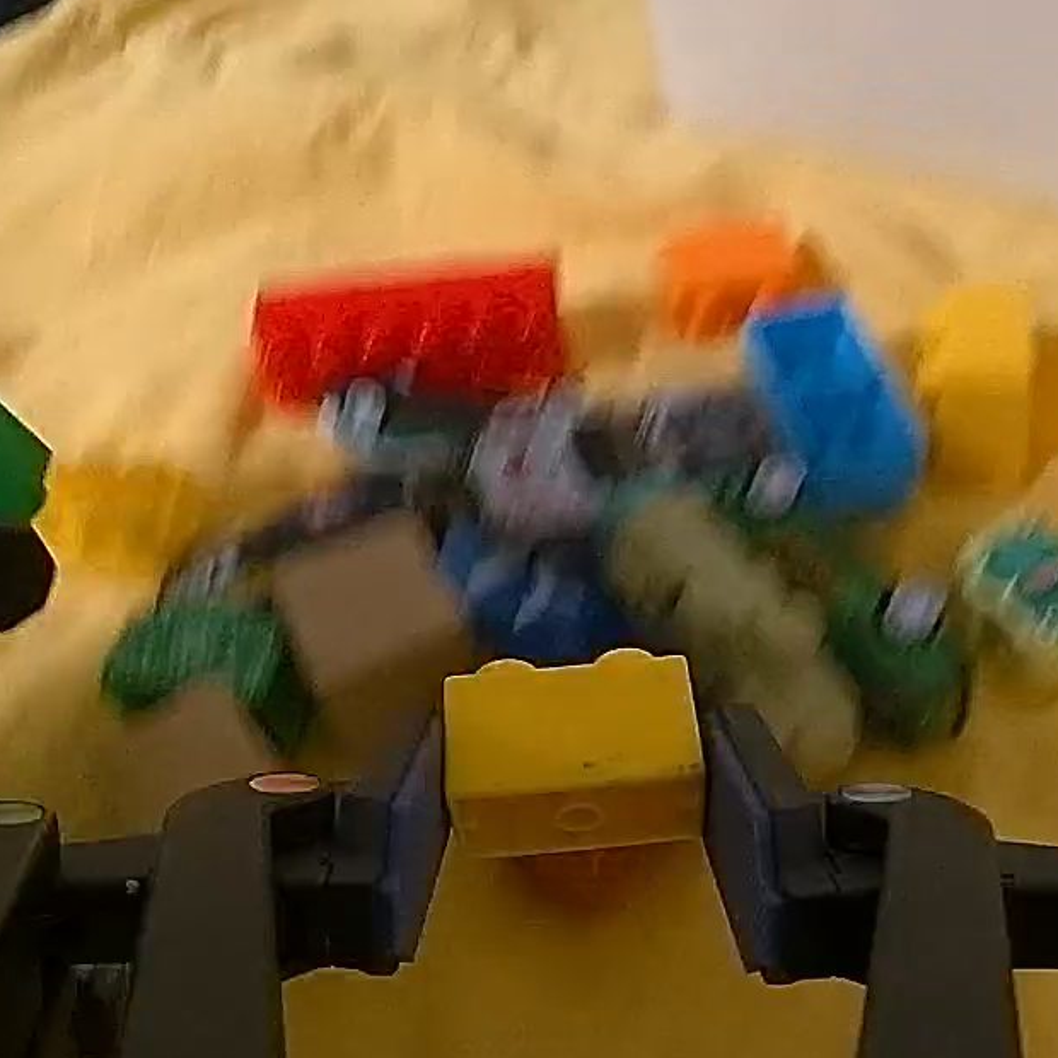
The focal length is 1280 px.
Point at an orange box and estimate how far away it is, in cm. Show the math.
Pixel: (719, 272)
Edges: (663, 304), (798, 235)
Size in the image = sqrt((798 - 663)^2 + (304 - 235)^2) = 152 px
Actual size ≈ 3.7 cm
Distance from the camera = focal length * actual size / size in the image = 1280 * 3.7 / 152 = 31.2 cm
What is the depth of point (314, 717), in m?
0.225
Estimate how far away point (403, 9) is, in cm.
41.5
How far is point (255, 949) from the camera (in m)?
0.071
